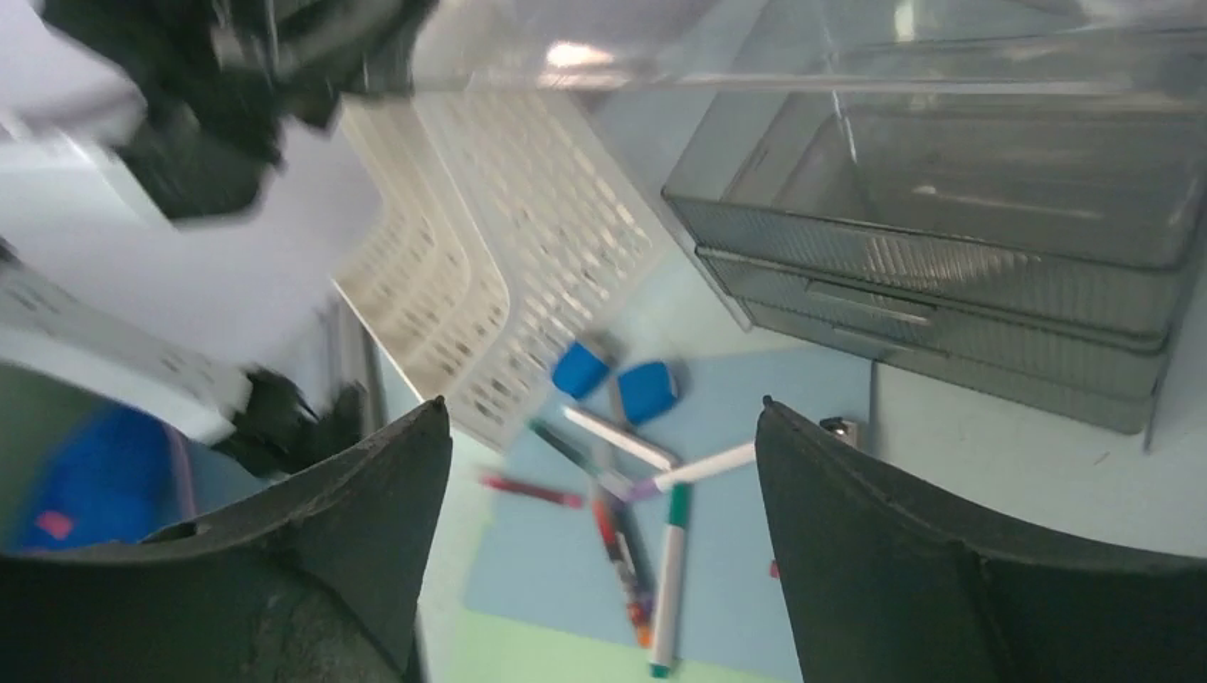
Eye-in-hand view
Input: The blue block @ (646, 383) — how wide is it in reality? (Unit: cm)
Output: 4.4 centimetres
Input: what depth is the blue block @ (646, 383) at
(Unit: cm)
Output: 48.4 centimetres
